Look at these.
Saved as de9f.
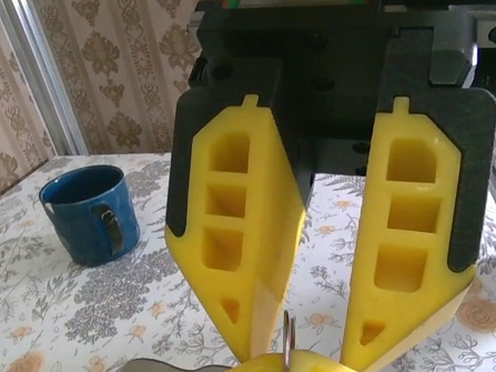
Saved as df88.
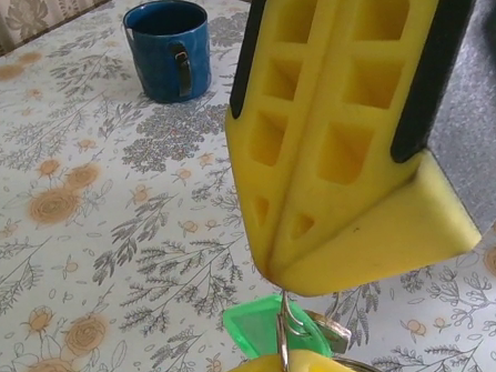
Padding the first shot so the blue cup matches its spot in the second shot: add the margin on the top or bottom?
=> bottom
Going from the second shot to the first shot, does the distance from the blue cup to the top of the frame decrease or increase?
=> increase
